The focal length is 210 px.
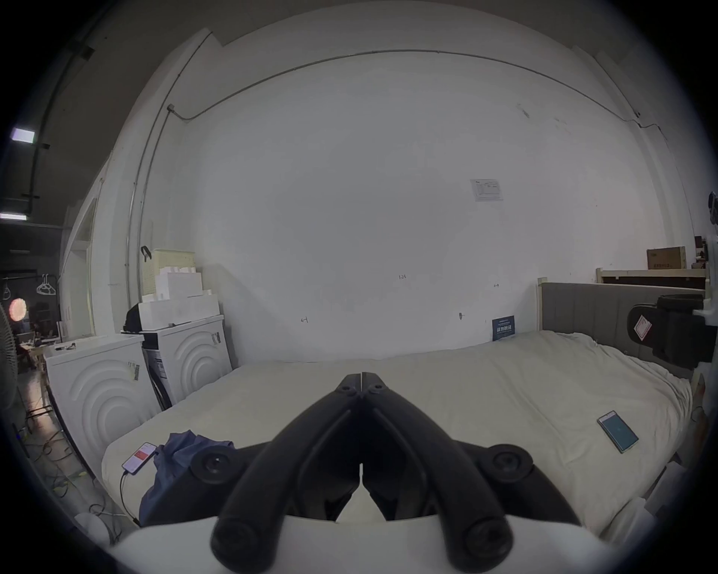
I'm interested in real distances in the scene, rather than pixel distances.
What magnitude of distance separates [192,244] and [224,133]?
110.6cm

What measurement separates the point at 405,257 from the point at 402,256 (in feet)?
0.06

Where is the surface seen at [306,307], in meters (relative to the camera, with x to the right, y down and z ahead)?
(-0.335, 0.124, 1.329)

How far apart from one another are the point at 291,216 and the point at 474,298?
4.238 ft

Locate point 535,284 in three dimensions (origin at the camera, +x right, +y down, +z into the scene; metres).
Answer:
(1.203, -0.024, 1.134)

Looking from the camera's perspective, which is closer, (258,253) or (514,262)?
(514,262)

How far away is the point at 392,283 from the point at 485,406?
2.810 feet

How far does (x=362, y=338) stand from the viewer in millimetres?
1284

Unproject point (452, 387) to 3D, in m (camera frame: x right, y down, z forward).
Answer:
(0.358, 0.383, 0.715)

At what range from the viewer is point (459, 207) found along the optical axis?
47.02 inches

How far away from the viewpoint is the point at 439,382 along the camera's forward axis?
78.3 cm

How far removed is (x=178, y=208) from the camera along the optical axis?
146.4cm

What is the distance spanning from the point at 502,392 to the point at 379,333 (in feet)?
2.60

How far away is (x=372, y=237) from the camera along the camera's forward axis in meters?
1.27

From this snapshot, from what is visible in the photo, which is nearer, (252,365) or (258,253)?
(252,365)

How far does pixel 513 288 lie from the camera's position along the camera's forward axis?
1.16 meters

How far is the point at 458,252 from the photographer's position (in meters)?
1.21

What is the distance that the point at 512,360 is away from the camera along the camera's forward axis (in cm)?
79.1

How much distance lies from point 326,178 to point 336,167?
10.1 cm

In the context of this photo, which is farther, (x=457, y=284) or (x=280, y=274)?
(x=280, y=274)

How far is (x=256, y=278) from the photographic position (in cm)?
137.1
